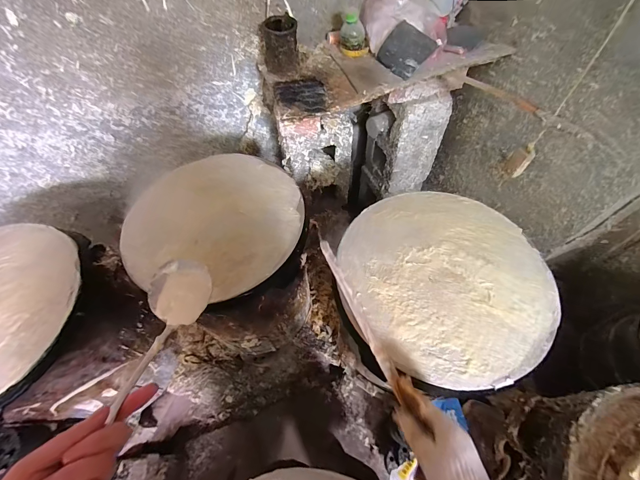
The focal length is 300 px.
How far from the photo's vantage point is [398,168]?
1059mm

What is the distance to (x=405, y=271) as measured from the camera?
21.47 inches

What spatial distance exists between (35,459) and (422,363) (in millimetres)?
455

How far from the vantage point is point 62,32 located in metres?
0.65

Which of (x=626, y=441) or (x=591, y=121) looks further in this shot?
(x=591, y=121)

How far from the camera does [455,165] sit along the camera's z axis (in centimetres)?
116.0

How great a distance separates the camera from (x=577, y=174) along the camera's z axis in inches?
29.17

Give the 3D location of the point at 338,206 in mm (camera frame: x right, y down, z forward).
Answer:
(74, -132, 1164)

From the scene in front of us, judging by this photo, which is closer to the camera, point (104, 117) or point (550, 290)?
point (550, 290)

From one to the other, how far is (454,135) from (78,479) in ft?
4.13

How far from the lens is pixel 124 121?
0.85 m

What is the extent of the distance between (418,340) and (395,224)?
0.23 m

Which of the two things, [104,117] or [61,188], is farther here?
[61,188]

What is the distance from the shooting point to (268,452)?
3.751 ft

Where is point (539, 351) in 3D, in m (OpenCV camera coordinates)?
(0.346, 0.175, 0.471)

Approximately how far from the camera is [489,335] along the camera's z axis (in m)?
0.48

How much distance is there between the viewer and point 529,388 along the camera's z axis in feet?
3.33

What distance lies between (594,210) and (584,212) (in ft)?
0.09

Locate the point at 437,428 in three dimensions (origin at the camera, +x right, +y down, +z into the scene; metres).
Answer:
(0.145, 0.232, 0.369)

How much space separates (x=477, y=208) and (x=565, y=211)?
388 millimetres

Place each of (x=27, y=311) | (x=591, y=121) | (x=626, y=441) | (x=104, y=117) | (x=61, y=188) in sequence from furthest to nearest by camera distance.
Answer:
(x=61, y=188), (x=104, y=117), (x=591, y=121), (x=27, y=311), (x=626, y=441)

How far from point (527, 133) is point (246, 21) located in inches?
32.52

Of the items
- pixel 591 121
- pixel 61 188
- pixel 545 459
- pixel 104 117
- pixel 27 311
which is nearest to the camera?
pixel 545 459
